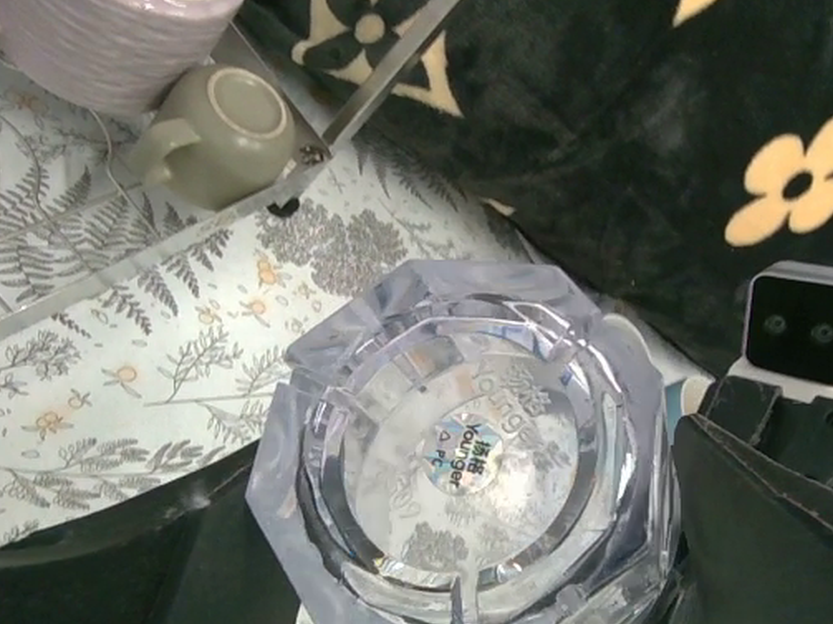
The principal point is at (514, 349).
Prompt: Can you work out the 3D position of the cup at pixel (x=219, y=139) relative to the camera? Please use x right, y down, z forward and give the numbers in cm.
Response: (-14.1, -10.0, 30.7)

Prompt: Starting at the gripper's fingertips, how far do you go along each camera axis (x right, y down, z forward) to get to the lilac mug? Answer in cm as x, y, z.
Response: (-16.8, -15.6, 11.6)

